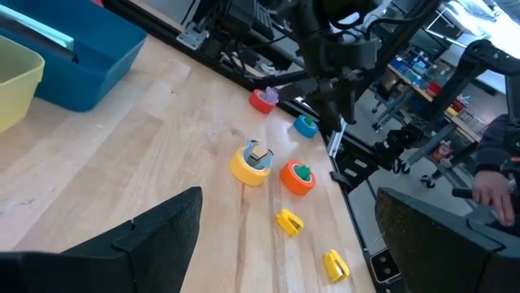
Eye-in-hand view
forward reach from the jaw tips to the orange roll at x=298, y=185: 30.3 cm
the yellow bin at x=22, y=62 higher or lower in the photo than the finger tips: Higher
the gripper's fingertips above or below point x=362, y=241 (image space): Above
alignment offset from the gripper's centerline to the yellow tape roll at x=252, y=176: 2.6 cm left, 11.6 cm down
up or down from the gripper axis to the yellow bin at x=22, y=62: Up
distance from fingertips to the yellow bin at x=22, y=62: 30.8 cm
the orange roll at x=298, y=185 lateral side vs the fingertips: Right
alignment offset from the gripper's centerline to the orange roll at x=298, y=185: 5.0 cm right, 15.5 cm down
